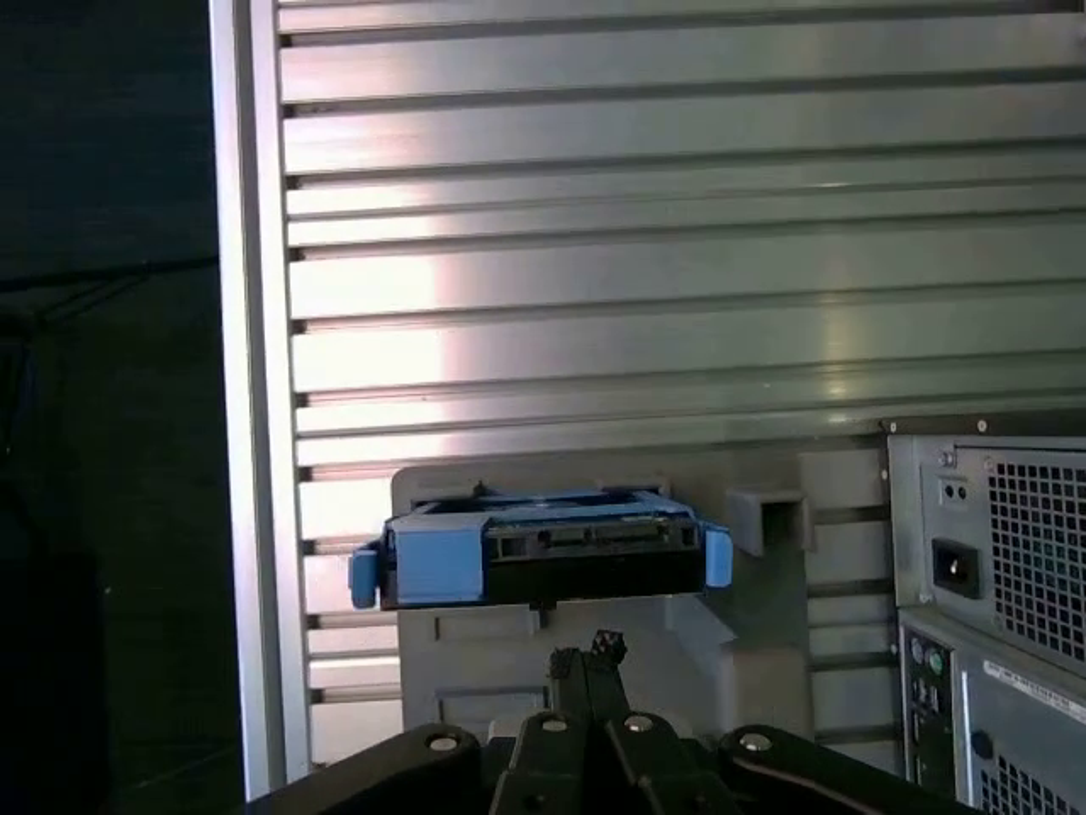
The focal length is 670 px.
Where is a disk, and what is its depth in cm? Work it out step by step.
Location: (545, 549)
Edges: (355, 551), (731, 546)
Size in the image = √((731 - 355)² + (551 - 546)²) = 376 px
Real size ≈ 11.2 cm
Distance = focal length × real size / size in the image = 670 × 11.2 / 376 = 20.0 cm
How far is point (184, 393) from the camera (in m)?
1.159
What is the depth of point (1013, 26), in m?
0.369
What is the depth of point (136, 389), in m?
1.159
